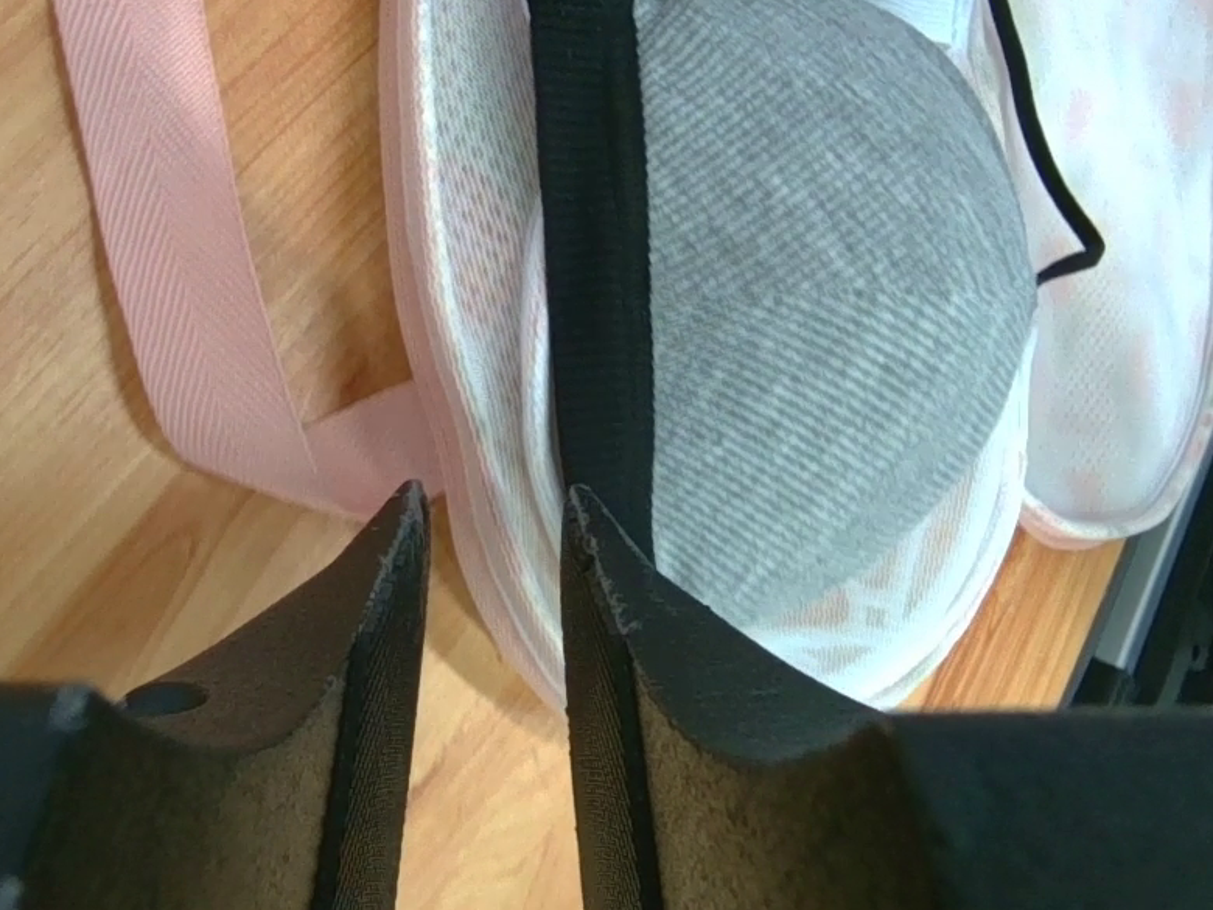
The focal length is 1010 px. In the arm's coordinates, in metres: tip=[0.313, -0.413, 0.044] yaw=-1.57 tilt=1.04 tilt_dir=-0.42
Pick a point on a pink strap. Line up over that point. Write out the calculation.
Pink strap: at (336, 464)
Going straight down, the gripper lands at: (384, 498)
Gap right in the picture ≈ -0.010 m
Gap up in the picture ≈ 0.007 m
Picture right, in the arm's axes = (cos(yaw), sin(yaw)) = (cos(-1.57), sin(-1.57)) = (0.001, -1.000)
Picture up, in the arm's axes = (-sin(yaw), cos(yaw)) = (1.000, 0.001)
Move = gap right × picture right + gap up × picture up = -0.010 × (0.001, -1.000) + 0.007 × (1.000, 0.001) = (0.007, 0.010) m
New position = tip + move = (0.313, -0.413) + (0.007, 0.010) = (0.320, -0.403) m
Distance to move = √(0.007² + 0.010²) = 0.012 m
Lined up to begin with (within 0.02 m)? 0.012 < 0.02, so yes
